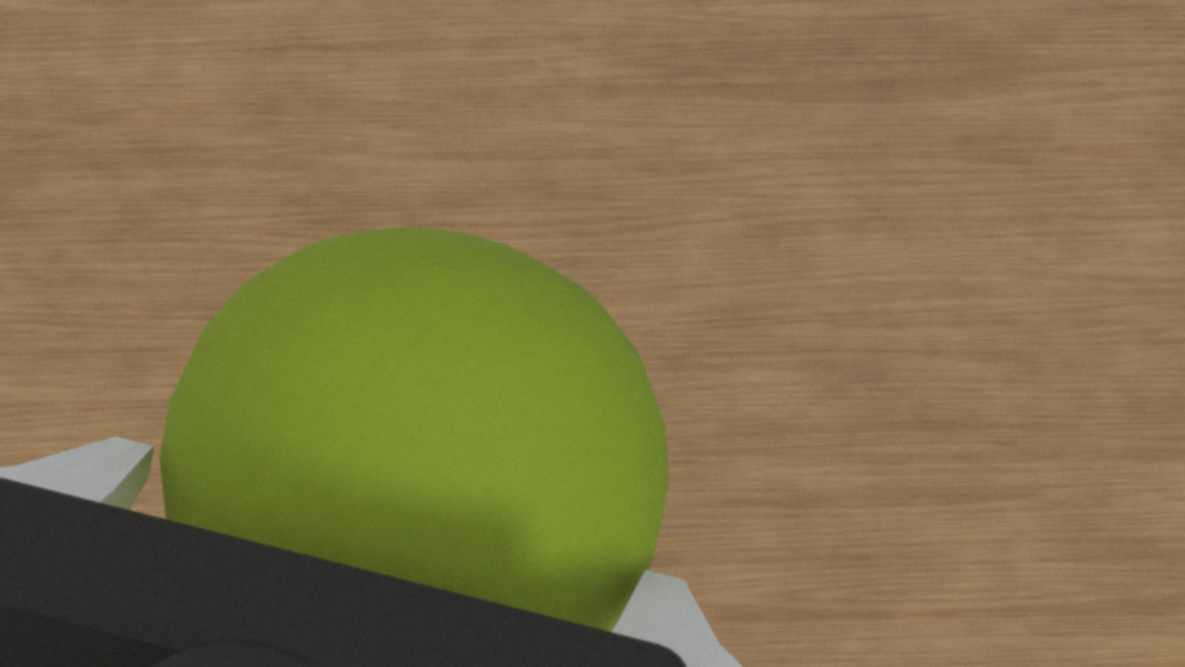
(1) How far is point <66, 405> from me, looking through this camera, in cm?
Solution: Roughly 272 cm.
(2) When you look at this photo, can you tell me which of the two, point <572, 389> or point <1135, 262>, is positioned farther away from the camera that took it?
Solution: Point <1135, 262>.
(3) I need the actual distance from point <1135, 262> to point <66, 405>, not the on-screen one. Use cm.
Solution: Roughly 58 cm.
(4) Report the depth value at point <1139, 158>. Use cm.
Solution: Roughly 292 cm.
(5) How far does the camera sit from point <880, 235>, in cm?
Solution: Roughly 286 cm.
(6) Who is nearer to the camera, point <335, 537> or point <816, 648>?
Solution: Point <335, 537>.
